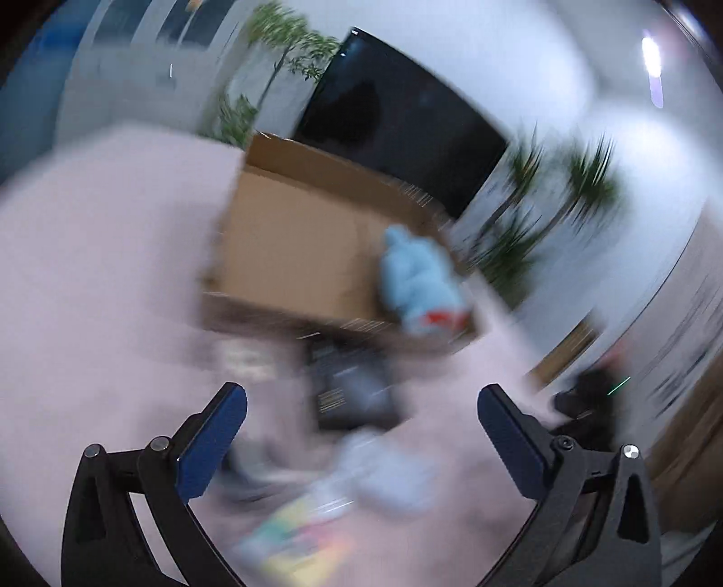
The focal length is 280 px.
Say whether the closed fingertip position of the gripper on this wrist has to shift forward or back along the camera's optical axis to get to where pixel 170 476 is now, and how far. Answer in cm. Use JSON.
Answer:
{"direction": "back", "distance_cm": 8.1}

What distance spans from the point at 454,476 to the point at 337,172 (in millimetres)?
533

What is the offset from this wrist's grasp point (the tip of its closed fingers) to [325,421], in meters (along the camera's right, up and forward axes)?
(-0.030, -0.074, 0.095)

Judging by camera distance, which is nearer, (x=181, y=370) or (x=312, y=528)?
(x=312, y=528)

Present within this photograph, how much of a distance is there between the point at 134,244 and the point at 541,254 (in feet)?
6.40

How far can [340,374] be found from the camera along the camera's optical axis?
0.28 metres

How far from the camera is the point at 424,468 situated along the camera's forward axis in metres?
0.28

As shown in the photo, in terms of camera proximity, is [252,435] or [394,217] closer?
[252,435]

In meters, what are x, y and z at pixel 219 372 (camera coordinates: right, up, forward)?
(-0.142, -0.075, 0.248)

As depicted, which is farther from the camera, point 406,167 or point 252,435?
point 406,167

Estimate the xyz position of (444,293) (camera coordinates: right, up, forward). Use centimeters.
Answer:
(12.6, 0.7, 39.8)

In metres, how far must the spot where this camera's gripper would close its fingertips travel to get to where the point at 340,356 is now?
0.17

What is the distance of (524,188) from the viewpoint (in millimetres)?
1263

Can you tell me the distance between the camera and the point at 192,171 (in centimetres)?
52.6

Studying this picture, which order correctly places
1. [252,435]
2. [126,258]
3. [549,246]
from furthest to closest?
1. [549,246]
2. [126,258]
3. [252,435]

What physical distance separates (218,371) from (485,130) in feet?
5.05

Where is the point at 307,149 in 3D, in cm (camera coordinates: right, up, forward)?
(-9.3, 26.3, 43.6)

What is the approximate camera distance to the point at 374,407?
0.860 feet

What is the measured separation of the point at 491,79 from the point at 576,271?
4.390ft

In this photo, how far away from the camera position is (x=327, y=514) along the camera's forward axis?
18.3 centimetres

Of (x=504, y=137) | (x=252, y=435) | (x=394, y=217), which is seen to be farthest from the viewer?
(x=504, y=137)

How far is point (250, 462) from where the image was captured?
0.20 meters

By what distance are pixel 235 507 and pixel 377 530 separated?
13.5 centimetres

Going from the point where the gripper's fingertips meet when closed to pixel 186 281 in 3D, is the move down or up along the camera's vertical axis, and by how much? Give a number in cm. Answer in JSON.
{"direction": "up", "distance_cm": 5.6}

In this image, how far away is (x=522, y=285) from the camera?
147.1 centimetres

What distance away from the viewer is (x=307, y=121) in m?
1.04

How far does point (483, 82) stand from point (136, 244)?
179.1 centimetres
